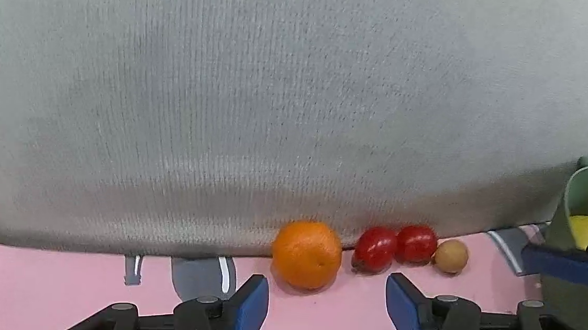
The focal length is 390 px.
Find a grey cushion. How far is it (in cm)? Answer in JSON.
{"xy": [273, 50], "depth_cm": 19.7}
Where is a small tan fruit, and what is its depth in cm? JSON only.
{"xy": [452, 257], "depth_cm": 27.8}
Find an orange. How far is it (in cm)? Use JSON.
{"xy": [307, 255], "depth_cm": 24.2}
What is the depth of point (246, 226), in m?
0.251
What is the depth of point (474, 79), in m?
0.239
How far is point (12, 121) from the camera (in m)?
0.170
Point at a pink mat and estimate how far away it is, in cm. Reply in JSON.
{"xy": [37, 301], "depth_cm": 18.9}
